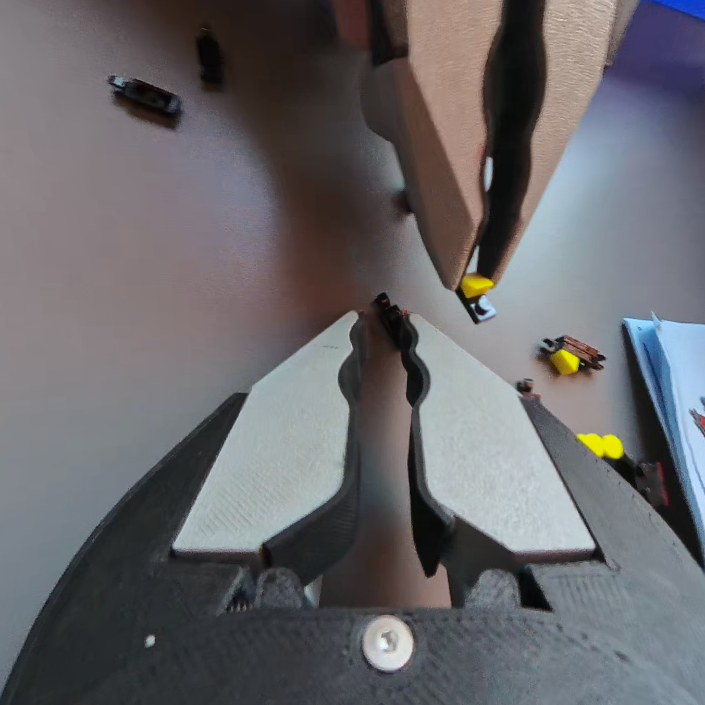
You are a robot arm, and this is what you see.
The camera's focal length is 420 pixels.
Operator: Now determine: the point at (460,395) or the point at (156,298), which is farther from the camera? Return JSON.
Robot: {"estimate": "point at (156,298)"}
Operator: How far from the point at (460,395) is the point at (539,127) in centimeters? A rough figure will do. Return JSON.
Robot: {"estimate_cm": 8}
Operator: what depth is the point at (539,127) at
(in centimeters) A rough figure will do. Return JSON.
Robot: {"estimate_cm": 11}
Operator: Need the closer of the point at (669,113) and the point at (260,666) to the camera. Return JSON.
Robot: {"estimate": "point at (260,666)"}
Operator: Range to the point at (551,302) in centimeters? A rough figure will do. Return JSON.
Robot: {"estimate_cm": 17}
Operator: Can you tell how far the point at (20,494) is from the camera in centimeters? A rough figure will do. Return JSON.
Robot: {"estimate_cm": 13}
